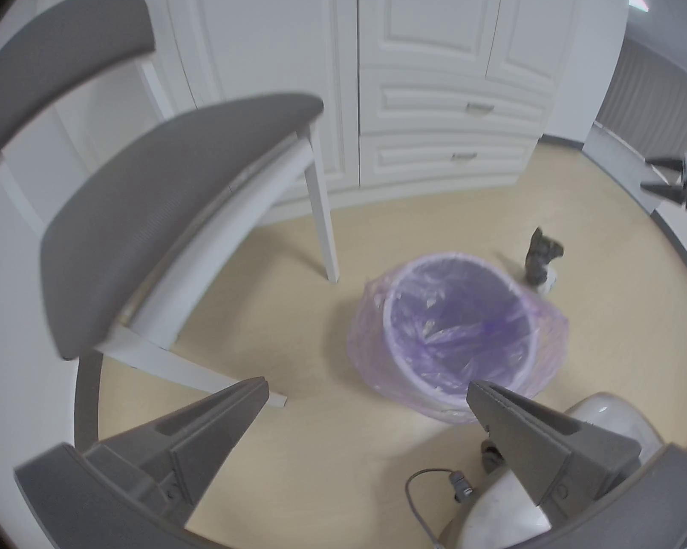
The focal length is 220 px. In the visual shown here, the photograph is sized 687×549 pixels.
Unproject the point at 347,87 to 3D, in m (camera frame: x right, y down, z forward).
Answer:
(0.000, -0.467, 0.451)

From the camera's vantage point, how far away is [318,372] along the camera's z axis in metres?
0.467

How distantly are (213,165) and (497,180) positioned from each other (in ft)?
3.526

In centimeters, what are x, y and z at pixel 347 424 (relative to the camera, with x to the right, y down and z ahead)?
(0.2, 30.6, 39.8)

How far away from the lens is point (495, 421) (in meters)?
0.060

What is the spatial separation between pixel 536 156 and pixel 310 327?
178.1cm

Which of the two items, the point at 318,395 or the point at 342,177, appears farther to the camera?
the point at 342,177

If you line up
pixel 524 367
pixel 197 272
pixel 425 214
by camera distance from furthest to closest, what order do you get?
1. pixel 425 214
2. pixel 524 367
3. pixel 197 272

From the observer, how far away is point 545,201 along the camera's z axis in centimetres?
77.8

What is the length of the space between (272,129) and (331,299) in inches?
17.19

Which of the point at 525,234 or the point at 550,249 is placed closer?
the point at 550,249

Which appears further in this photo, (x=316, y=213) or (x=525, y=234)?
(x=525, y=234)

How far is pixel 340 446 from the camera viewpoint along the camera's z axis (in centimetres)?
37.3

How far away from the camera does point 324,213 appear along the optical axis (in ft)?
1.350

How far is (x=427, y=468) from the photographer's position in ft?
1.070

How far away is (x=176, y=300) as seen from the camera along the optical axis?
16.0 centimetres

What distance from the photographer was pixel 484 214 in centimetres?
72.6

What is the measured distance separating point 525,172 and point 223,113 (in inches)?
55.90

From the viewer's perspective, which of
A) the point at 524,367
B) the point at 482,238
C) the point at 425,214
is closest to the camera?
the point at 524,367

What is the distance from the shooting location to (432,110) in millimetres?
524

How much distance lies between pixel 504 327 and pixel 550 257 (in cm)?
37.2

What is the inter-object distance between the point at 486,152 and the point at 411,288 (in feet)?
2.435

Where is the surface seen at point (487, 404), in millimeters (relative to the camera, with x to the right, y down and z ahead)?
(55, 51, 67)
